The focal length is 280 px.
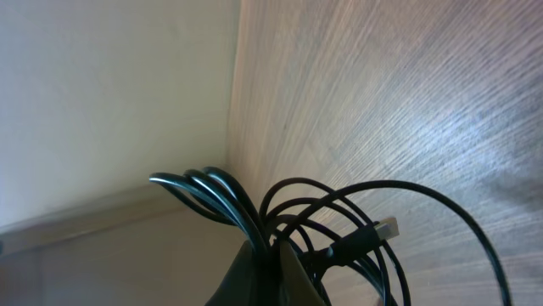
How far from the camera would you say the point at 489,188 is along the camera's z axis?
16.6cm

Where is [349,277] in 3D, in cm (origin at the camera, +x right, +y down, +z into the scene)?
(10.3, 16.0, 35.0)

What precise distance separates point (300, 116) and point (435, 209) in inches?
8.10

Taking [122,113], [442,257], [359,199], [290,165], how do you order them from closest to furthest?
[442,257]
[359,199]
[290,165]
[122,113]

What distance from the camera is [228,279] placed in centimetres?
6.6

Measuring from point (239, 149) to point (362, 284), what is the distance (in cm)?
47.6

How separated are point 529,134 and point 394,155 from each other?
96 millimetres

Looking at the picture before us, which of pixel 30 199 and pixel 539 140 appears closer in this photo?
pixel 539 140

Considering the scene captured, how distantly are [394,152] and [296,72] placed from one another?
17.3cm

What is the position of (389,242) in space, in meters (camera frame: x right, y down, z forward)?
(0.117, 0.087, 0.264)

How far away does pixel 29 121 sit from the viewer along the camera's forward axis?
53.4 centimetres

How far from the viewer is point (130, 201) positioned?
0.897 meters

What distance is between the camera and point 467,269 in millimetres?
192

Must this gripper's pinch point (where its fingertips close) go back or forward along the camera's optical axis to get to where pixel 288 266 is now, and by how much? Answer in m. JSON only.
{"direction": "back", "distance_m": 0.023}

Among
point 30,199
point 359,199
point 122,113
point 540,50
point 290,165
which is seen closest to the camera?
point 540,50

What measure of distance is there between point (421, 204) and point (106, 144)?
0.692 m

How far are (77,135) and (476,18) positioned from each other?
0.713 meters

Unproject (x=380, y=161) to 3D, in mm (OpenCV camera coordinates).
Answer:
(101, 8, 249)

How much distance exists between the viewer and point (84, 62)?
0.473 metres

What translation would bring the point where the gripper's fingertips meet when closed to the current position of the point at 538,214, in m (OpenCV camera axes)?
(0.145, -0.002, 0.052)

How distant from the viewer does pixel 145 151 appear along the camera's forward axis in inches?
29.69

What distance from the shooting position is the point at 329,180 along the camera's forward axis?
0.340 meters

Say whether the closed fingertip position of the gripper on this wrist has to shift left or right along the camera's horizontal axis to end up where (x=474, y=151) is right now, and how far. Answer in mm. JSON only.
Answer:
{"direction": "right", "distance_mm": 128}

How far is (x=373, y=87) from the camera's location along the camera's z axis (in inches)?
9.25

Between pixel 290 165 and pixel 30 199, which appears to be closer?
pixel 290 165

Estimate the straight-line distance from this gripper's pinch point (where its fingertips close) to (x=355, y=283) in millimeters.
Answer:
294

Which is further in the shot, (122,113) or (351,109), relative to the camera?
(122,113)
